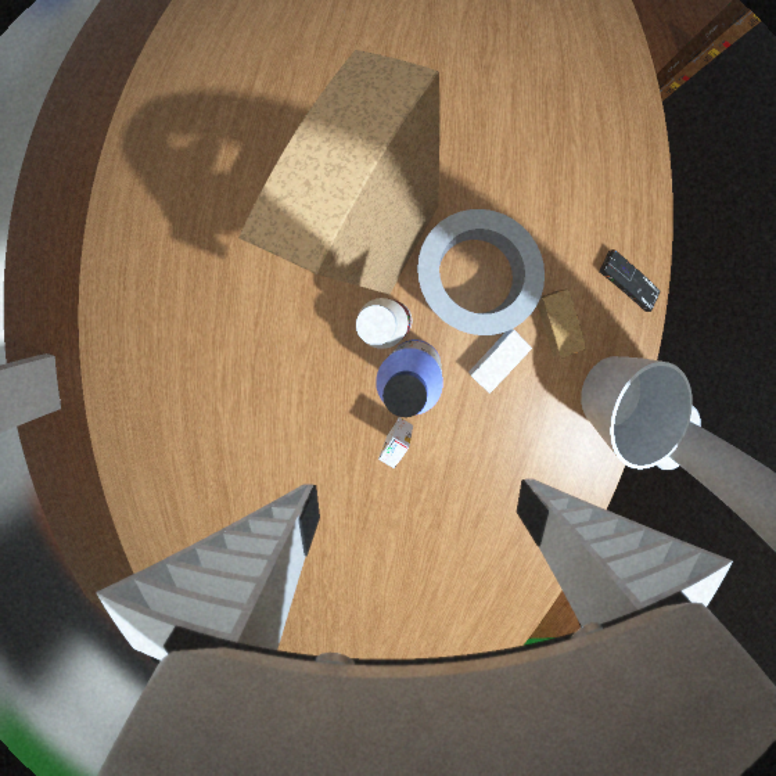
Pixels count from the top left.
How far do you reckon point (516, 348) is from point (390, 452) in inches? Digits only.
6.2
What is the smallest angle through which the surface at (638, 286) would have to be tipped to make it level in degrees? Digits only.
1
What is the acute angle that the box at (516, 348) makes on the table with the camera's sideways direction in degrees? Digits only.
49
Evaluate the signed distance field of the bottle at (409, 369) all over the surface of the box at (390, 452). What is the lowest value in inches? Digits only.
1.3
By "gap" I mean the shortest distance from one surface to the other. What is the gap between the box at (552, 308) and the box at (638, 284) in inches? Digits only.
2.1
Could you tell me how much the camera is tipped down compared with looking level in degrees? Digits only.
74
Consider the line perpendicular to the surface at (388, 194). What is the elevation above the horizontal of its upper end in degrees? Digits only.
0
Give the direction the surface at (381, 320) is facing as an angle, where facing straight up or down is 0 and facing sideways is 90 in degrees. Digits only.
0
